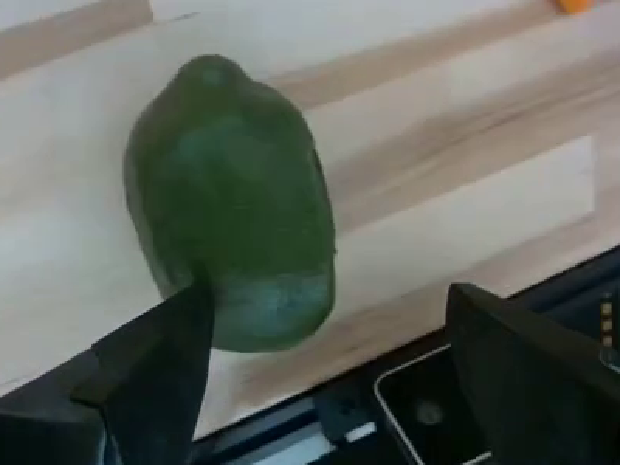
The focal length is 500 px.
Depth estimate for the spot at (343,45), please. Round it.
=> The z-distance from the camera to the spot at (343,45) is 6 inches.
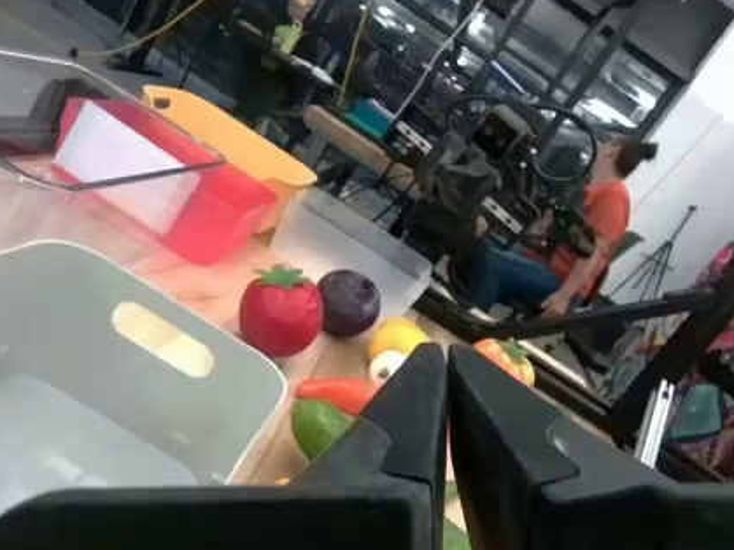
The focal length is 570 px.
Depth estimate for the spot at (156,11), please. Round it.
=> The z-distance from the camera to the spot at (156,11) is 169 inches.
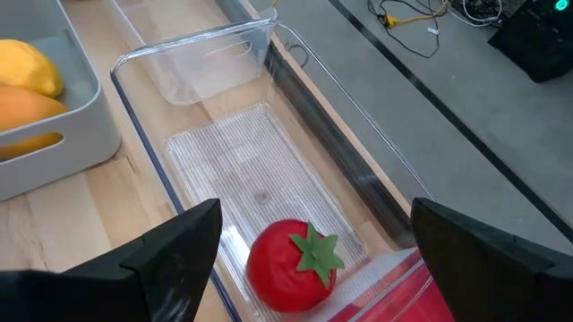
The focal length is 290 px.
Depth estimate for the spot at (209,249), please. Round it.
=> The z-distance from the camera to the spot at (209,249) is 4 inches.
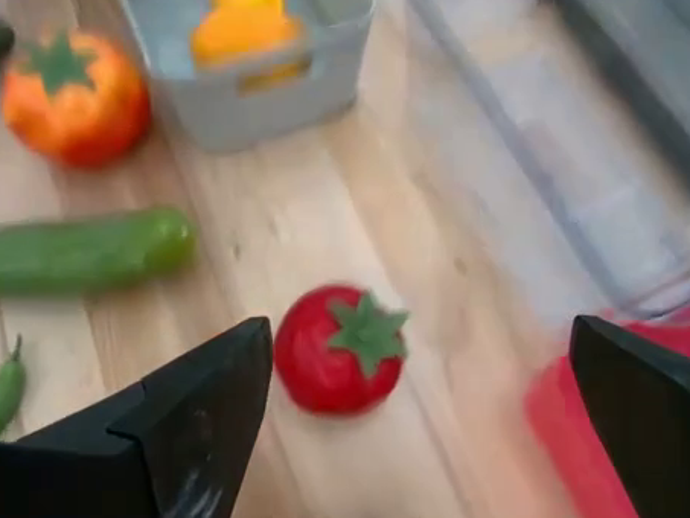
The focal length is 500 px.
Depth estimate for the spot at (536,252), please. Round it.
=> The z-distance from the camera to the spot at (536,252) is 13 inches.
